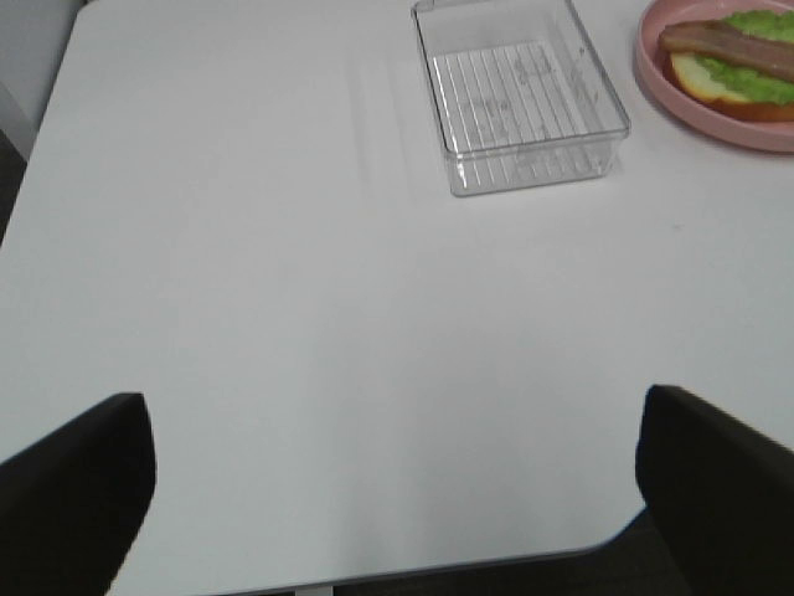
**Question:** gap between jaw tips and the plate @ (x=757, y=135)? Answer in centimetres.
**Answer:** ~44.7 cm

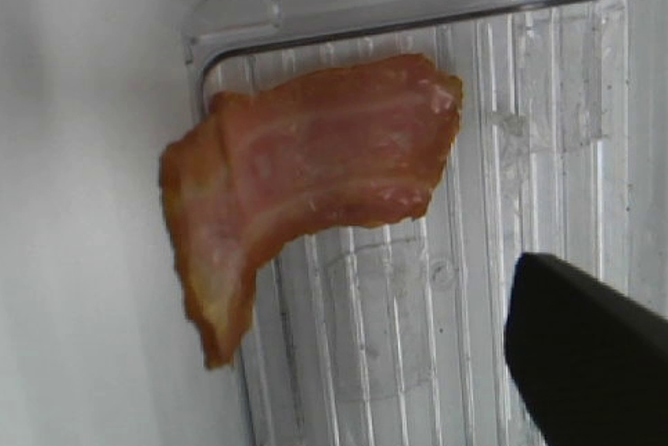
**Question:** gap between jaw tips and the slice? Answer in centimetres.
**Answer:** ~8.2 cm

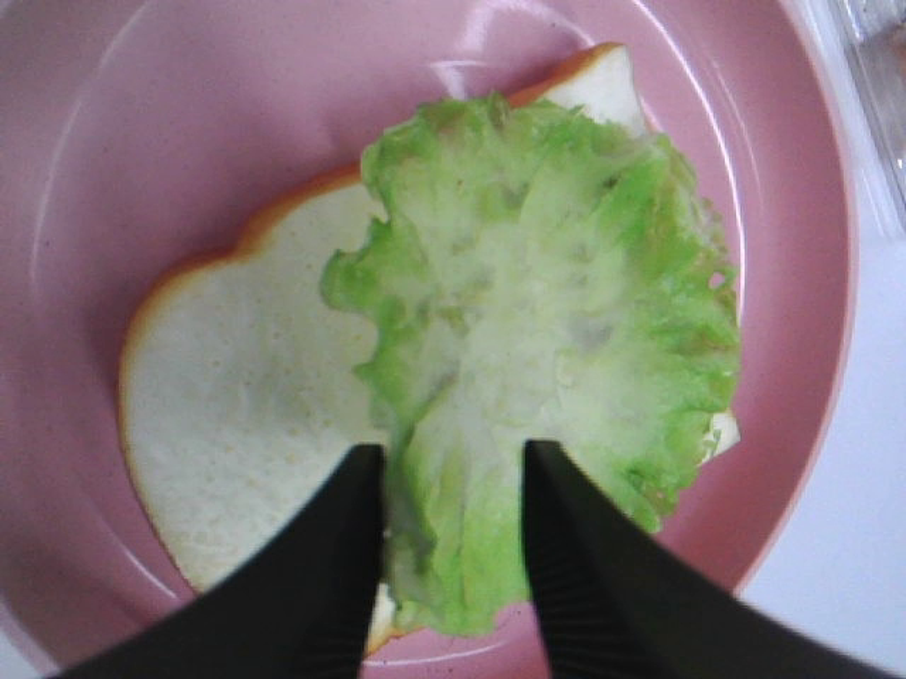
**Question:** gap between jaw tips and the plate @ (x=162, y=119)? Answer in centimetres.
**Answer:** ~9.2 cm

